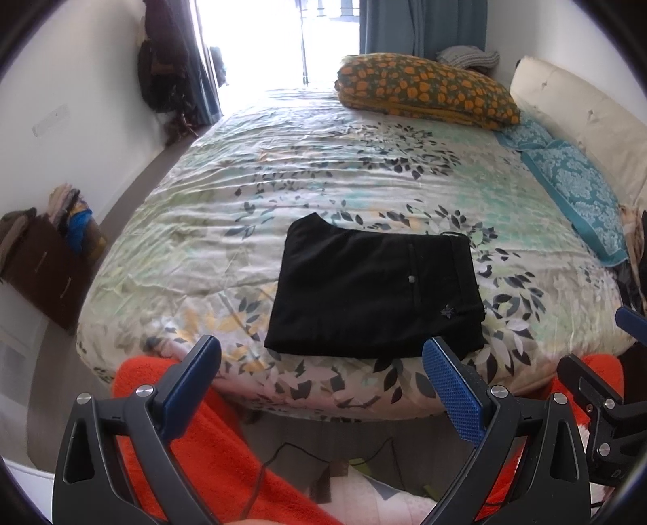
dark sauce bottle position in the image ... no dark sauce bottle in view
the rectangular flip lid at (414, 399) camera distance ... not in view
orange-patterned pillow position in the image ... (429, 89)
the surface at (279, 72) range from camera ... 2.334 metres
